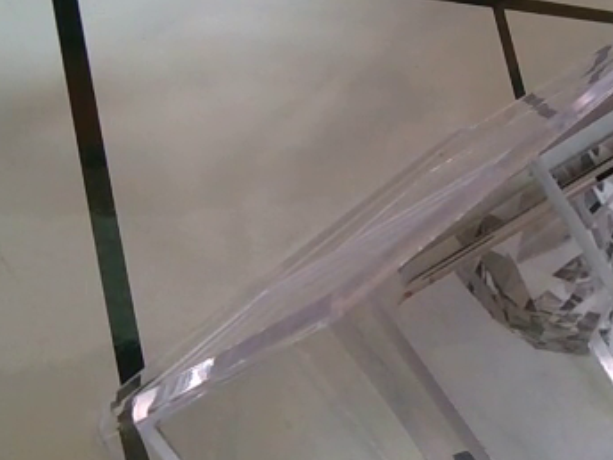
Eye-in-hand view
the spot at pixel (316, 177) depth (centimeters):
13.3
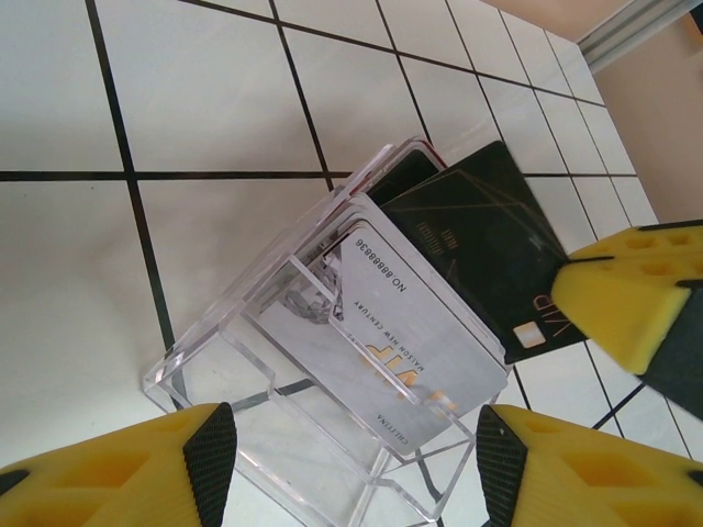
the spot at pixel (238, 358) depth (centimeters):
17.6
